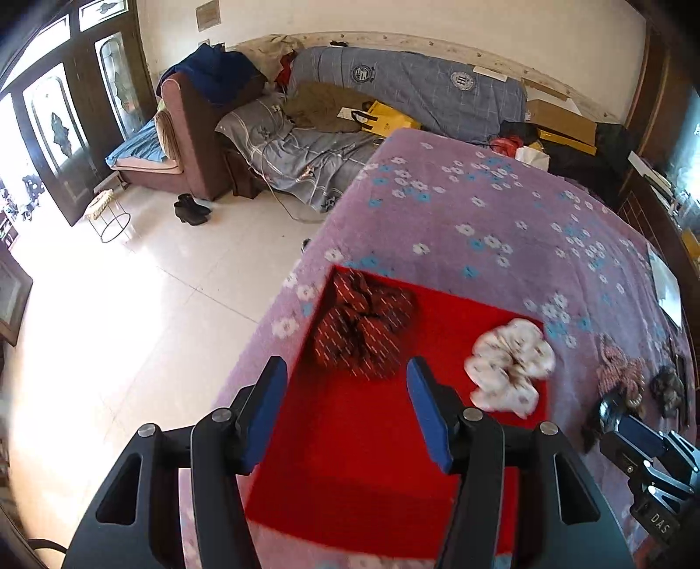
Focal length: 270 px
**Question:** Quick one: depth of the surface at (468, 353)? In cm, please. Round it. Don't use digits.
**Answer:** Twenty-four centimetres.

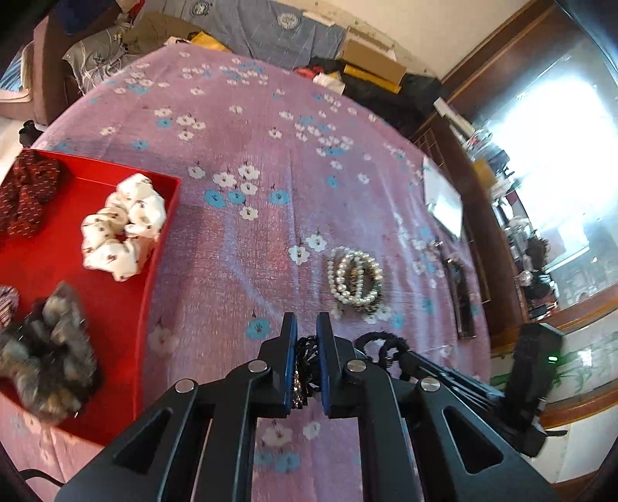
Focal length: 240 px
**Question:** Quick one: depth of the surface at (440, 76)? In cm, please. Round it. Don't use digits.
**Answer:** One hundred eleven centimetres.

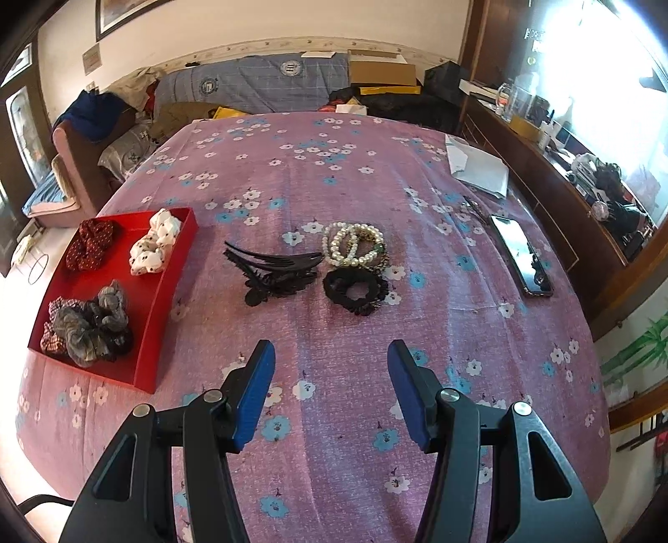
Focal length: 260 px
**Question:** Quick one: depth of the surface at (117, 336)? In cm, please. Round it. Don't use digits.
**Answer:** Nineteen centimetres.

